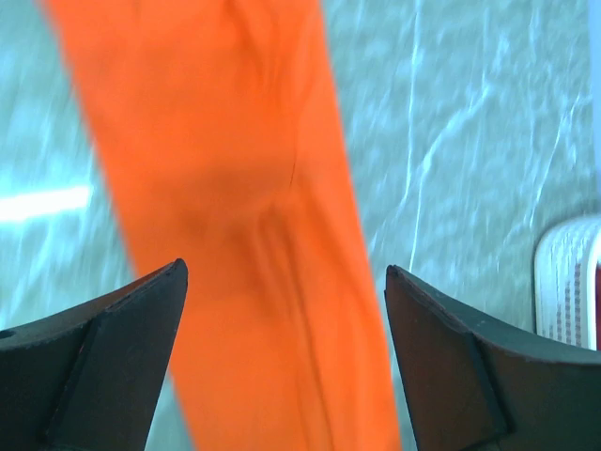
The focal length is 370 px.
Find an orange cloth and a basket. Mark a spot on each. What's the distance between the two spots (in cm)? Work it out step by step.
Orange cloth: at (235, 188), depth: about 31.7 cm
Basket: at (568, 282), depth: about 48.0 cm
Offset in the image plane: about 42.4 cm
Depth offset = 48.0 - 31.7 = 16.3 cm
Straight-line distance = sqrt(offset in the image plane^2 + depth offset^2) = sqrt(42.4^2 + 16.3^2) = 45.4 cm
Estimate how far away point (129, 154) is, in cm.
28.1
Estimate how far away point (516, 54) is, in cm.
47.9
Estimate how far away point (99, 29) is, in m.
0.267
